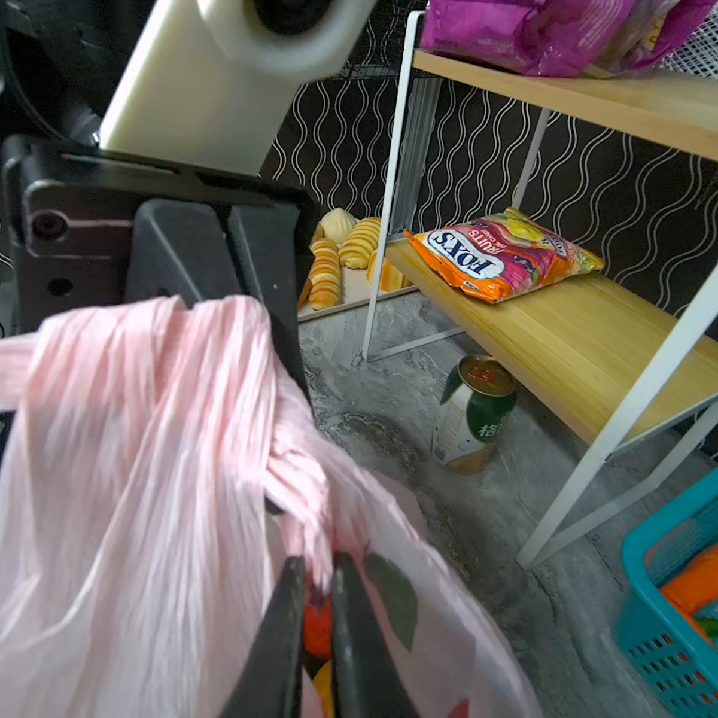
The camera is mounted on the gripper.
[request] If the orange pouch were moved across to the opposite side of the gripper, which way would it go in the image, left or right?
A) left
B) right
[reply] A)
[request] If an object at the centre and the orange pouch were listed from right to left, would the orange pouch be listed after or before the centre object?
A) after
B) before
[reply] B)
